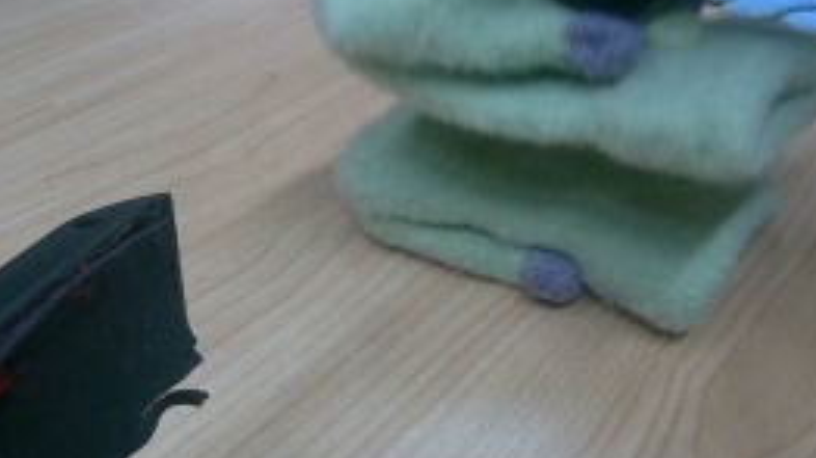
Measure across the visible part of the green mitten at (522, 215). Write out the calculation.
Real size ≈ 10.5 cm
Edges: (338, 178), (732, 259)
Size in pixels = sqrt((732 - 338)^2 + (259 - 178)^2) = 402 px
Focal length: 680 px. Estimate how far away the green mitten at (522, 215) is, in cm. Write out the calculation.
Distance = focal length * real size / size in pixels = 680 * 10.5 / 402 = 17.8 cm
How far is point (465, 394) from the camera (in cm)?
15.4
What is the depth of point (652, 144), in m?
0.134
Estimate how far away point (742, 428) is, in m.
0.142
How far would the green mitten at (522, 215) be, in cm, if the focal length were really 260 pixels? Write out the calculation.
Distance = focal length * real size / size in pixels = 260 * 10.5 / 402 = 6.8 cm
